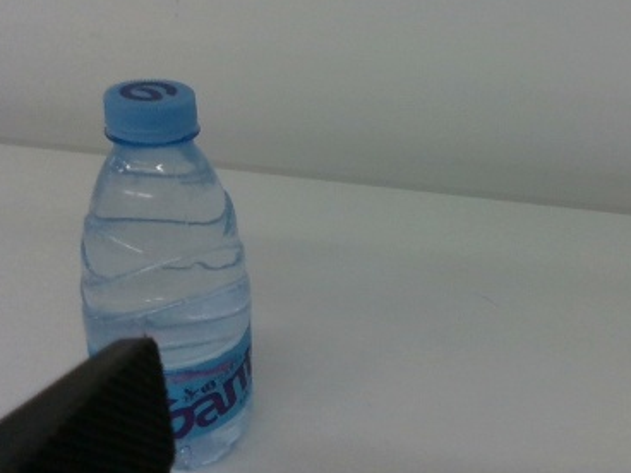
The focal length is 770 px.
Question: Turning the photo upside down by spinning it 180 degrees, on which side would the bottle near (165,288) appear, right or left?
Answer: right

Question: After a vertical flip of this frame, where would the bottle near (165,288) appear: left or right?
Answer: left

